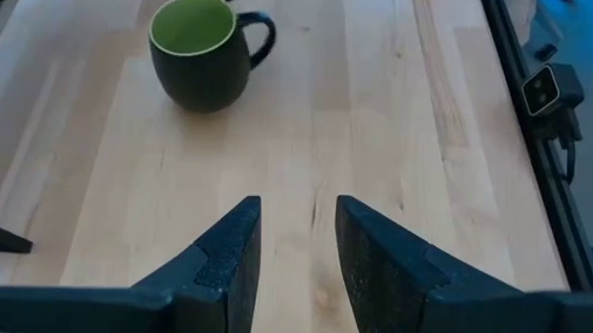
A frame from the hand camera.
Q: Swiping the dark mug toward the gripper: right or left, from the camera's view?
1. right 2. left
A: 1.
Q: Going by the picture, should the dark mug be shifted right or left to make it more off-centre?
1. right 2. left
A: 2.
